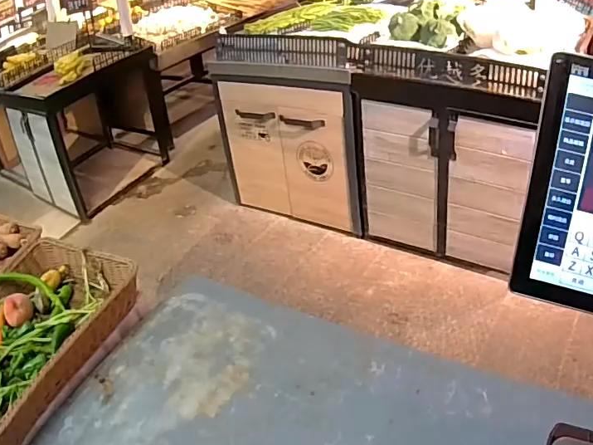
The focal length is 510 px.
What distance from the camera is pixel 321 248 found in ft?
7.31

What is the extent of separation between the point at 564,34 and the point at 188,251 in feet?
6.14

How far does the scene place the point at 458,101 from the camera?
1661 millimetres

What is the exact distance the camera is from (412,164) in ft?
6.29

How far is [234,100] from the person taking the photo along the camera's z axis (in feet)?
7.36

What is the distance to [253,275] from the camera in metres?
2.15

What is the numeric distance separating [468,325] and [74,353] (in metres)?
1.39

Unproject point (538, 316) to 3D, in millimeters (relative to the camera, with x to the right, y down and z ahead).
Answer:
(893, 352, 1729)

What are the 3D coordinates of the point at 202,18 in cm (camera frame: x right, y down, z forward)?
(-68.1, -132.1, 316.4)

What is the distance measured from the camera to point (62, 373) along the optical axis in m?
0.81

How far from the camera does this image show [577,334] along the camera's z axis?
1607mm

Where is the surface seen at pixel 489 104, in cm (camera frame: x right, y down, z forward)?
(64.9, -41.7, 163.7)

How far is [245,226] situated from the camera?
2.48 meters

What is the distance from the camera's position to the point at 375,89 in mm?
1841

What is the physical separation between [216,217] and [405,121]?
113.9 cm
